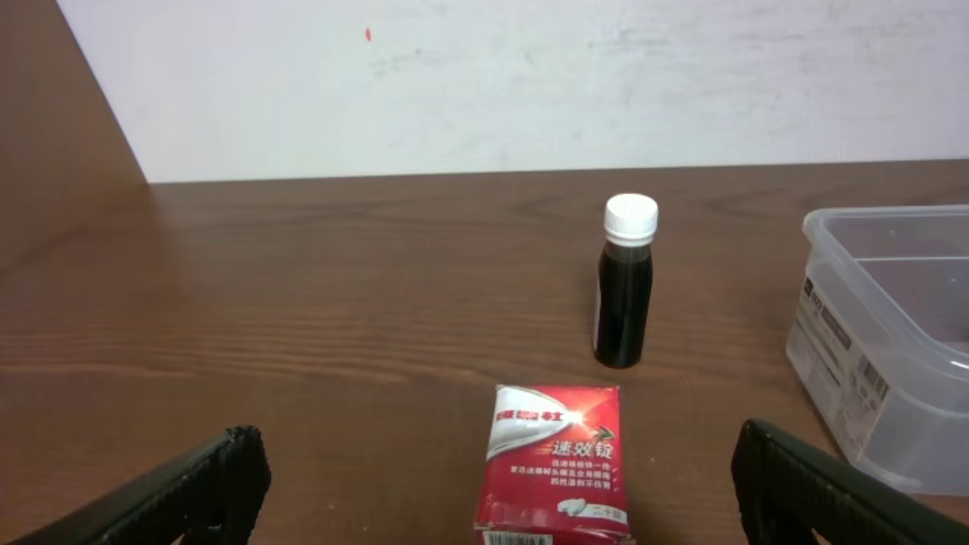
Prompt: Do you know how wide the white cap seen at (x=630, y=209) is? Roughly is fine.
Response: Approx. 0.03 meters.

